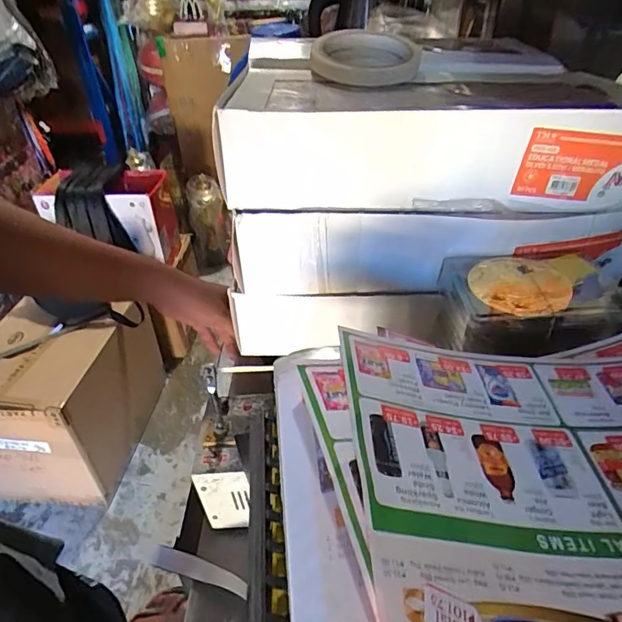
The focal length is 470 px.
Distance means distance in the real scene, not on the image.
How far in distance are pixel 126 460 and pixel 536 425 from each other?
1.701 meters

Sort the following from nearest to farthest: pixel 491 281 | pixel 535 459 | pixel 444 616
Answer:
pixel 444 616 → pixel 535 459 → pixel 491 281

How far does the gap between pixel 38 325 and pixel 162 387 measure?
56.4 cm

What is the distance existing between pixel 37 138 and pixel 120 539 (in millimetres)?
1810

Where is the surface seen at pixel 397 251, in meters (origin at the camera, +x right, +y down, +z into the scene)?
(0.063, -0.043, 0.339)

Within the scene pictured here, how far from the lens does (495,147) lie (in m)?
0.301

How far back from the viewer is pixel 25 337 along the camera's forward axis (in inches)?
60.16

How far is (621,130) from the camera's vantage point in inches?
11.64

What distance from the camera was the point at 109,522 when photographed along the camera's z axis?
144.6cm

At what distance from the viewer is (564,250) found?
33.0 centimetres

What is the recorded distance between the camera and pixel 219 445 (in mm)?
536

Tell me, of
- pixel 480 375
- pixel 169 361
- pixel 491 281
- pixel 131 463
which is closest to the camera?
pixel 480 375

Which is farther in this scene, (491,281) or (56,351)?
(56,351)

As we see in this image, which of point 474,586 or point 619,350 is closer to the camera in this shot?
point 474,586

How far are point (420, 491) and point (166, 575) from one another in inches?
56.00

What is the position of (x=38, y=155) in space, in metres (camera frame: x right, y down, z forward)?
(-1.248, -0.714, 2.135)

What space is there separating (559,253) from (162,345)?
185.8cm

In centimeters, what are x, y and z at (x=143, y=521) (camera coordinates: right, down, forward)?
(-51.9, 65.4, 144.6)

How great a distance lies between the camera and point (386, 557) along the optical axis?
5.79 inches

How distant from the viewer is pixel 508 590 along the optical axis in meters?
0.153

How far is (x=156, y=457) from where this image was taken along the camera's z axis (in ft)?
5.359

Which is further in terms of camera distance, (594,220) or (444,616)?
(594,220)

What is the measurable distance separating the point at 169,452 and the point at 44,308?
2.170 feet
